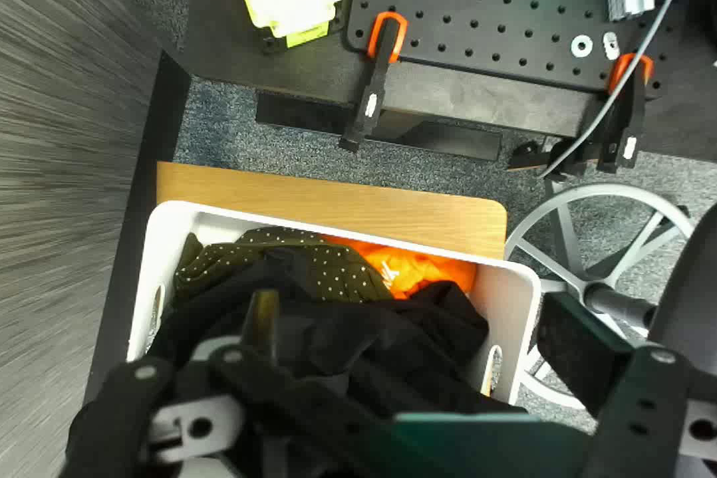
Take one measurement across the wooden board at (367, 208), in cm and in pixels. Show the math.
True size ≈ 45.0 cm
Edges: (157, 173), (505, 231)
Size in the image = √((505 - 157)² + (231 - 173)²) = 353 px
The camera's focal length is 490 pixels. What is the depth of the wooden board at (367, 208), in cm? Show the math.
Distance = focal length × true size / size in the image = 490 × 45.0 / 353 = 62.5 cm
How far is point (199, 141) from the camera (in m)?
1.298
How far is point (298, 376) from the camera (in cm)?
48.7
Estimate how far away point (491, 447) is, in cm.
8.8
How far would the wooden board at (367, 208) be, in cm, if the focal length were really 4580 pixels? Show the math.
Distance = focal length × true size / size in the image = 4580 × 45.0 / 353 = 583.9 cm
